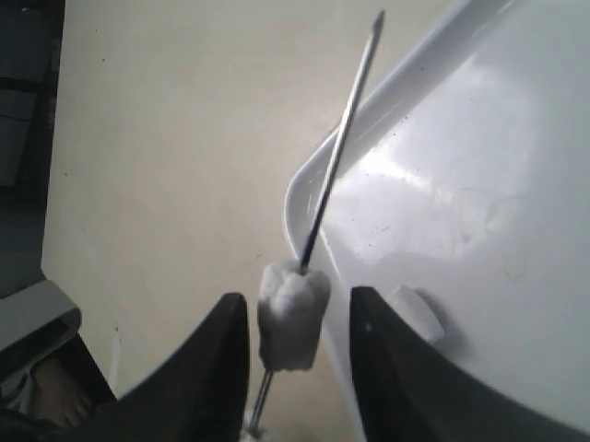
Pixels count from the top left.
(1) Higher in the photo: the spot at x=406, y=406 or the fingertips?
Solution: the fingertips
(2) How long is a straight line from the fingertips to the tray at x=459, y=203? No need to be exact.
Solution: roughly 4 inches
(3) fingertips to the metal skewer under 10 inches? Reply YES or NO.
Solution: YES
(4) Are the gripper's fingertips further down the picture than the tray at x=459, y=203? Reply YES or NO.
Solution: YES
